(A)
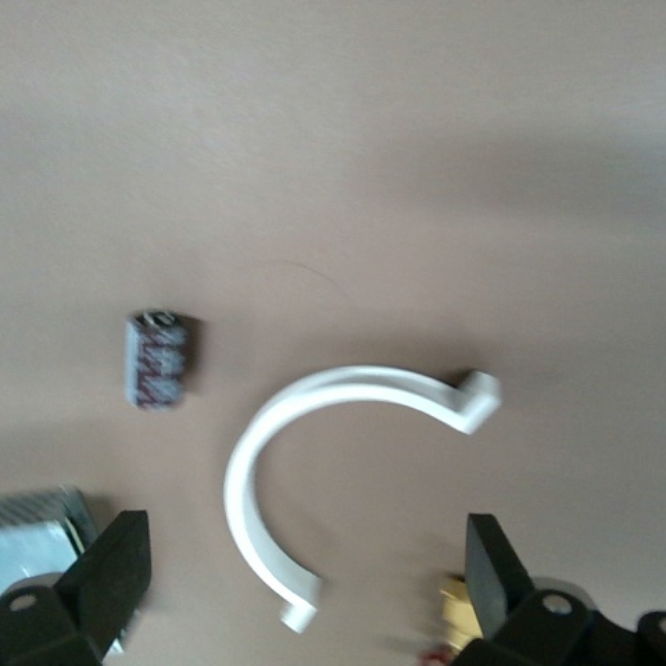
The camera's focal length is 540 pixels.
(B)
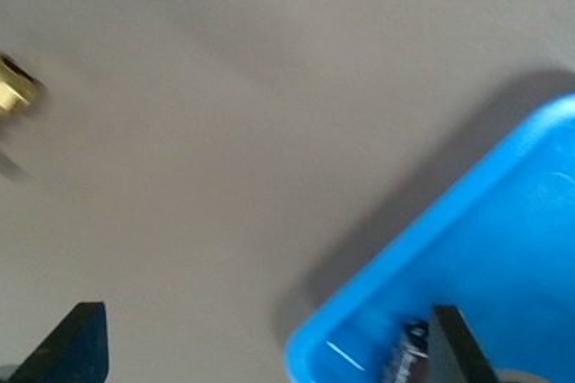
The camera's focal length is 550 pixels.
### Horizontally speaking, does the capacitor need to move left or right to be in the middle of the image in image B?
left

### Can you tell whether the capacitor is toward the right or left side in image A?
left

